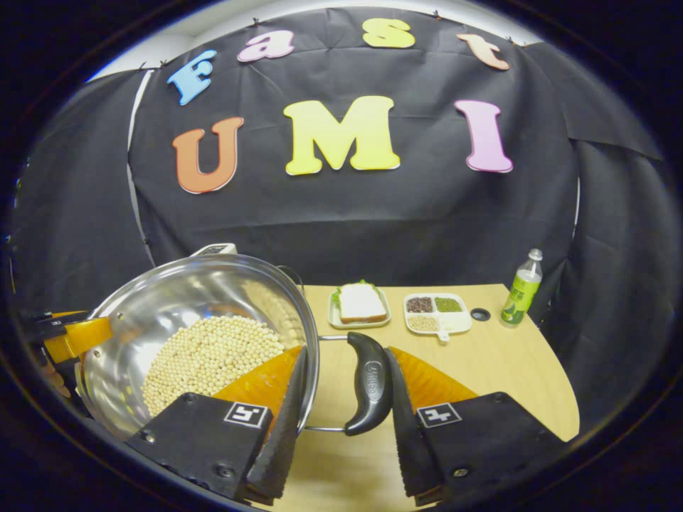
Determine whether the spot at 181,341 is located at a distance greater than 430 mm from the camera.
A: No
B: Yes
A: No
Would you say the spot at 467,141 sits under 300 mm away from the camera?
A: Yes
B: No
B: No
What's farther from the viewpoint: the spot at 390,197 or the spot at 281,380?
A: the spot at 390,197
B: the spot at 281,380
A: the spot at 390,197
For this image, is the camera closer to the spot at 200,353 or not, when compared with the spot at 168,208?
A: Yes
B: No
A: Yes
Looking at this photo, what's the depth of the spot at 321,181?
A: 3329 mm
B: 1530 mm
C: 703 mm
C: 703 mm
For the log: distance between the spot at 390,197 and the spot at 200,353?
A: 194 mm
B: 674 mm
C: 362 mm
B: 674 mm
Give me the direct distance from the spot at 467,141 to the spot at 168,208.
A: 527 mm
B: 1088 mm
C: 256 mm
B: 1088 mm
